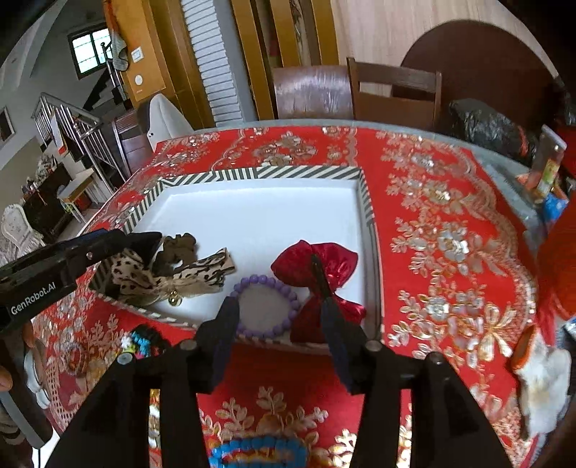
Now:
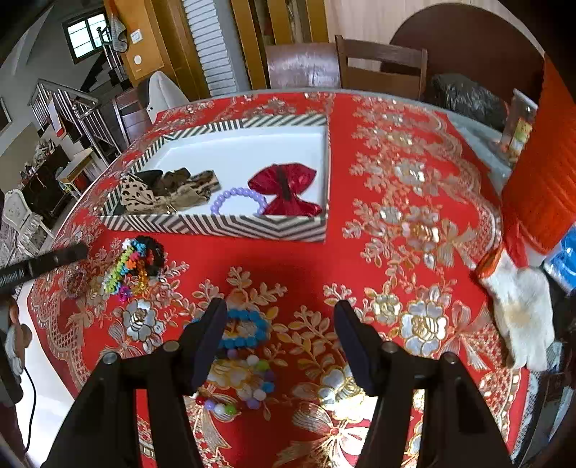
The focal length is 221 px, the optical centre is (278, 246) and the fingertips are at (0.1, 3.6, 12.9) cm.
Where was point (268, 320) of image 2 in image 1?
[307, 445]
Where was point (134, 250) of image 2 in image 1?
[136, 349]
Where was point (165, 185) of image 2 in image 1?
[166, 259]
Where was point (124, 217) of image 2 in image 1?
[119, 302]
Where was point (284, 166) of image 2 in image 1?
[317, 248]
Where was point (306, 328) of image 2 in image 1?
[348, 451]
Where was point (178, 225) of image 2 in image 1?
[188, 329]
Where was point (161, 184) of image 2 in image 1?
[161, 257]
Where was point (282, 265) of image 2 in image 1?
[321, 386]
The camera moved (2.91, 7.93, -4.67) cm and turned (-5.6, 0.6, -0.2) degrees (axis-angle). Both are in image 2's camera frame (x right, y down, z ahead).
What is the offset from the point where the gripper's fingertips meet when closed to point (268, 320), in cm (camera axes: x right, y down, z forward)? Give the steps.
Same point in image 1: (307, 445)
Lens distortion: too large to triangulate
Estimated depth ≈ 17.8 cm
Right of the camera ≈ -0.8 cm
Down from the camera ≈ 6.2 cm
From the fingertips = (right, down, depth) − fingertips = (-0.8, 6.2, 17.8) − (0.1, 3.6, 12.9) = (-0.9, 2.6, 4.9) cm
Is that point where the fingertips would close? no
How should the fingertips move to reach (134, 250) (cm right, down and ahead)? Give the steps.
Same point in image 1: (136, 349)
Lens distortion: too large to triangulate
Estimated depth ≈ 22.2 cm
Right of the camera ≈ -17.1 cm
Down from the camera ≈ 0.4 cm
From the fingertips = (right, down, depth) − fingertips = (-17.1, 0.4, 22.2) − (0.1, 3.6, 12.9) = (-17.2, -3.2, 9.3) cm
Is that point where the fingertips would close? no
